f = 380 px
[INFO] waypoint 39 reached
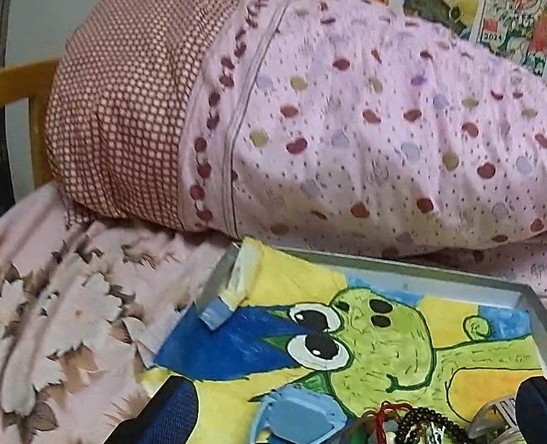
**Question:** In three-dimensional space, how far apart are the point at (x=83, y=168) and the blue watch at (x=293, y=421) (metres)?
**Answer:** ~0.367 meters

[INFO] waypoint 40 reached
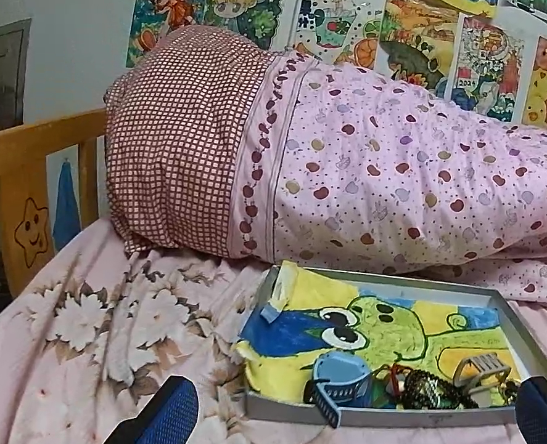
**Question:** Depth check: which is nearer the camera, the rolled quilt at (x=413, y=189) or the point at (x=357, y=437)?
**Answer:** the point at (x=357, y=437)

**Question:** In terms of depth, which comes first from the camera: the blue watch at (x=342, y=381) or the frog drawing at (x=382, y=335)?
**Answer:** the blue watch

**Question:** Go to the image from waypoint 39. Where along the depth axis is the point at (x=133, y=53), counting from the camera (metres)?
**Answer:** ~0.408 meters

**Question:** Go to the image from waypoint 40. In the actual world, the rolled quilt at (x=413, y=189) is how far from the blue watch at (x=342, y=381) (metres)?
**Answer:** ~0.289 meters

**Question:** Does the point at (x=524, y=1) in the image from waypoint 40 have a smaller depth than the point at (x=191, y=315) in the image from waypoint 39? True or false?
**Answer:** false

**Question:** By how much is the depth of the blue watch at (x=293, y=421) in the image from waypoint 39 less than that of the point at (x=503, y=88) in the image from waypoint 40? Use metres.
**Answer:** 0.894 meters

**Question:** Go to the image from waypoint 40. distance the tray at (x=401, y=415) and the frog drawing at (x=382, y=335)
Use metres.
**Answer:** ~0.156 meters

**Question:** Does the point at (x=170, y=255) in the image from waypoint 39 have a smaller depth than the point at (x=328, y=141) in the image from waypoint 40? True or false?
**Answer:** true

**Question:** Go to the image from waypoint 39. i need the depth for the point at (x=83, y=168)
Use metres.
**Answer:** ~0.413 meters

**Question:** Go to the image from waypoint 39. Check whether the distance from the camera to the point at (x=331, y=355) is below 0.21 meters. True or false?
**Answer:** false

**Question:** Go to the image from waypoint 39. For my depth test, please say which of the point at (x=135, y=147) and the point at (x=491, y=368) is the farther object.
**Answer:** the point at (x=135, y=147)

